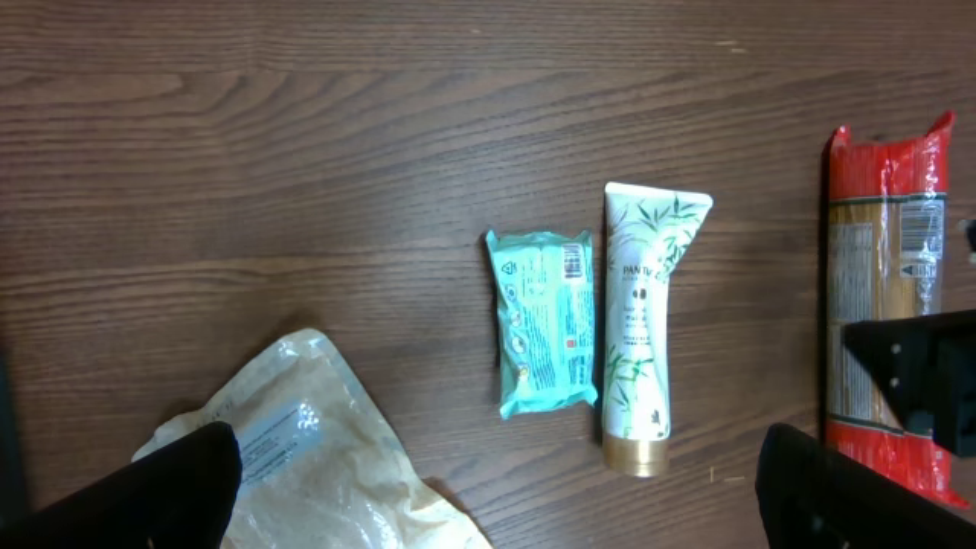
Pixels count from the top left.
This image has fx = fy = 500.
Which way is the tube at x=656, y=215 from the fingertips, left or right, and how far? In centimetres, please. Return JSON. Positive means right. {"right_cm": 12.0}
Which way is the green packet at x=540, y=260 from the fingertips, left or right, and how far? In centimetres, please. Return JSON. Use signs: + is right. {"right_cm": 3.5}
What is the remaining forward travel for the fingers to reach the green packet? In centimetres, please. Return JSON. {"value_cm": 24.5}
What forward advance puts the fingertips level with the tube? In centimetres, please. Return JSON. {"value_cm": 27.2}
